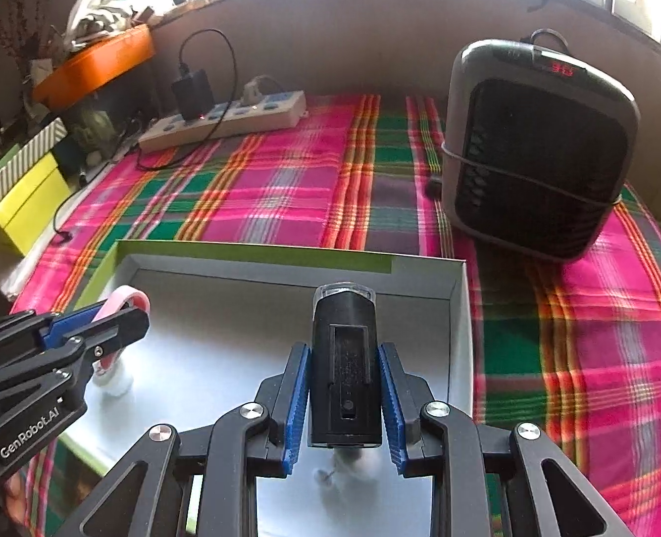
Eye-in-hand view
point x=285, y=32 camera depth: 36.9 centimeters
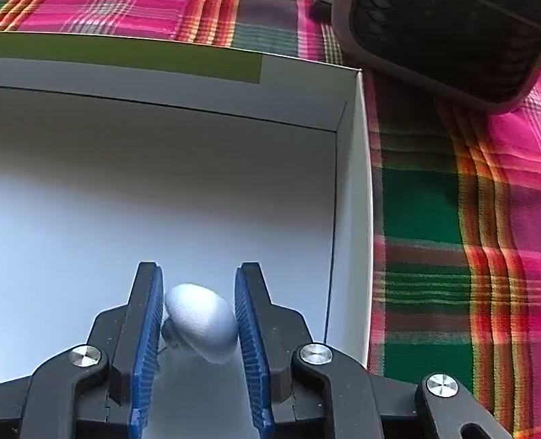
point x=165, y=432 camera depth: 10.9 centimeters
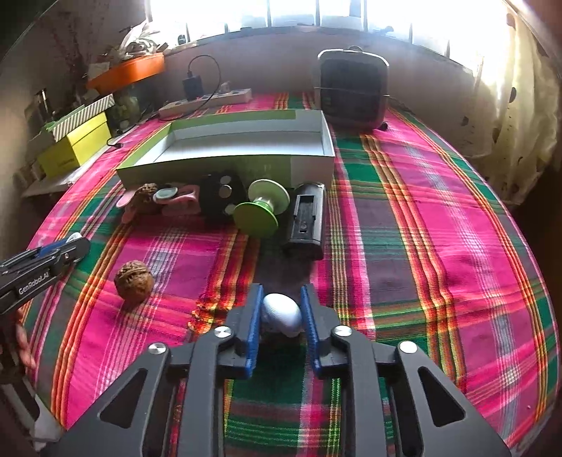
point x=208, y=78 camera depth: 52.8 centimeters
